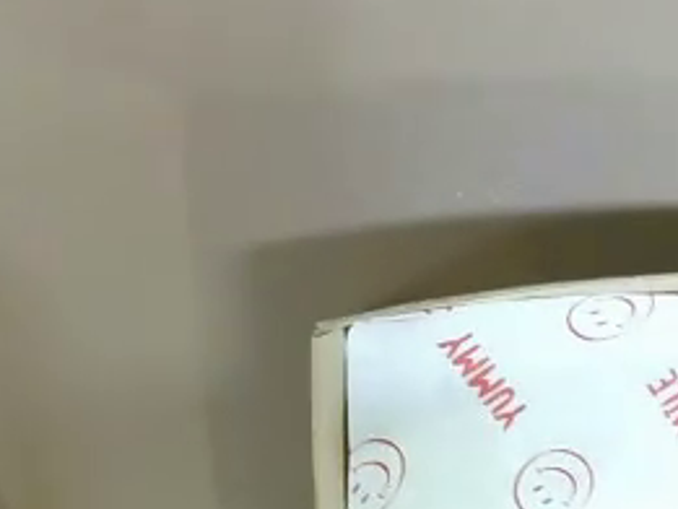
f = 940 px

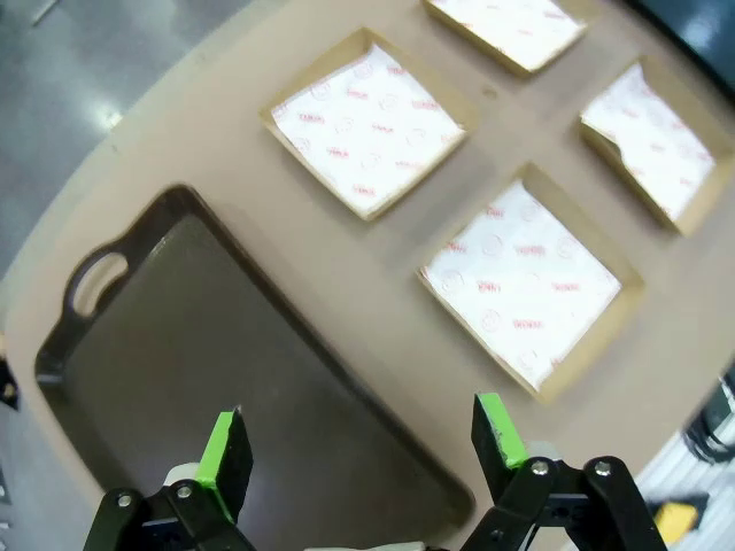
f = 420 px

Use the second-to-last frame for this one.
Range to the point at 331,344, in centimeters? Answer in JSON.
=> {"answer_cm": 16.9}
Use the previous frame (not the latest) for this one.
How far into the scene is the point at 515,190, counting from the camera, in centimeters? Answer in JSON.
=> {"answer_cm": 17.9}
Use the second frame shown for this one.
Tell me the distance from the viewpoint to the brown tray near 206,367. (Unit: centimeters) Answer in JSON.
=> {"answer_cm": 34.3}
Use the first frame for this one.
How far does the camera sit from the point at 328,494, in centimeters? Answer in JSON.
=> {"answer_cm": 16.9}
